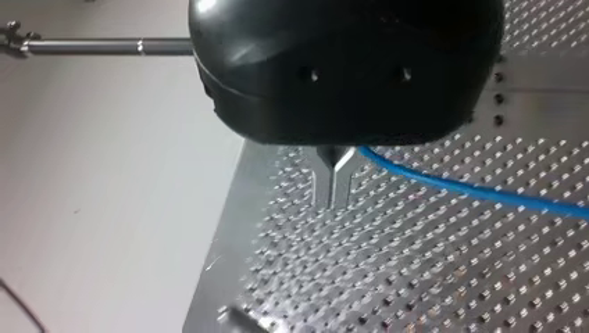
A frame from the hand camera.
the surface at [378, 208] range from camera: 43.3 centimetres
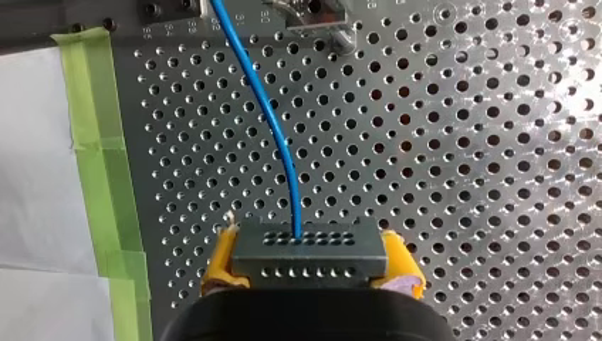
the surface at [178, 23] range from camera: 33.9 centimetres
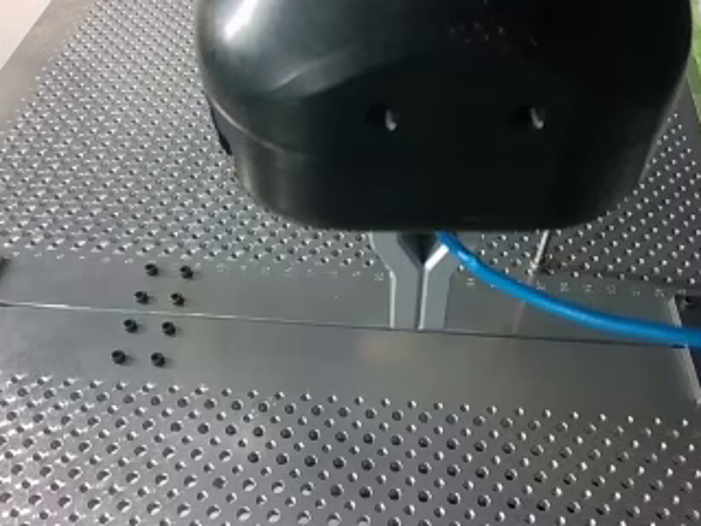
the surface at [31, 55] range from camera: 80.6 centimetres
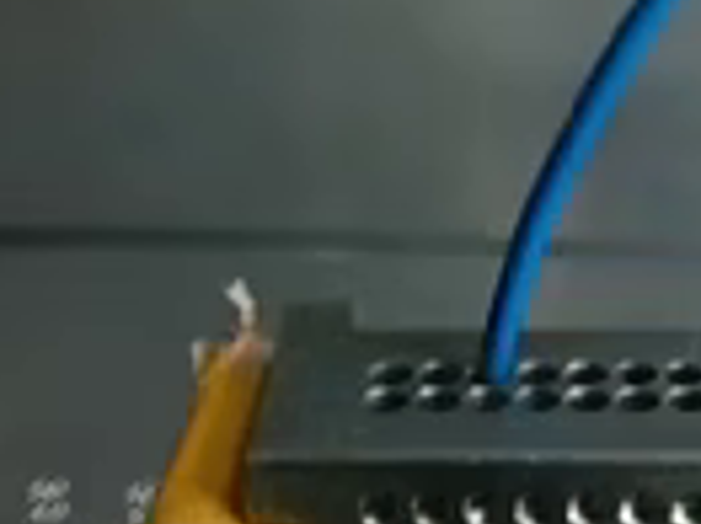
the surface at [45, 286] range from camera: 32.4 centimetres
